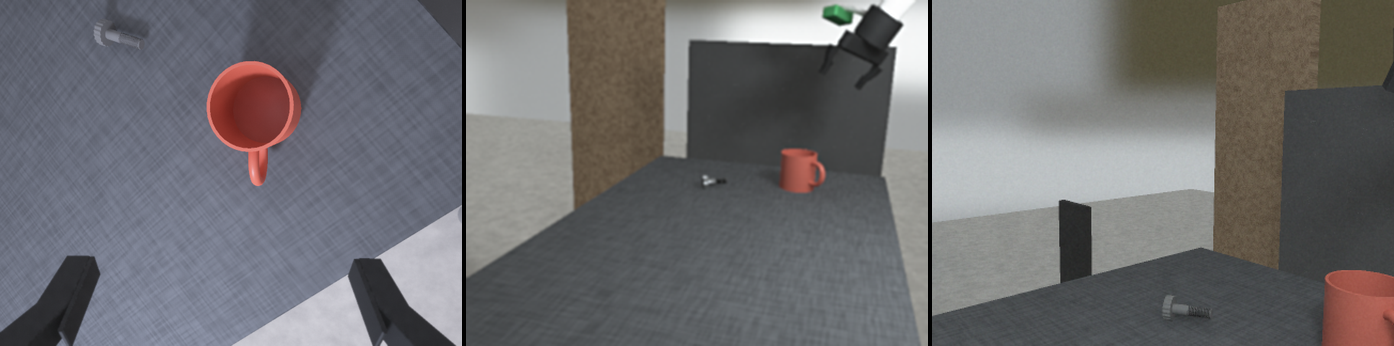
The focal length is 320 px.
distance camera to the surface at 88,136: 42.2 cm
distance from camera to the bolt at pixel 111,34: 36.8 cm
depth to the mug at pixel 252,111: 35.1 cm
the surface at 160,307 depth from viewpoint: 43.1 cm
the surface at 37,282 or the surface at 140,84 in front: the surface at 140,84
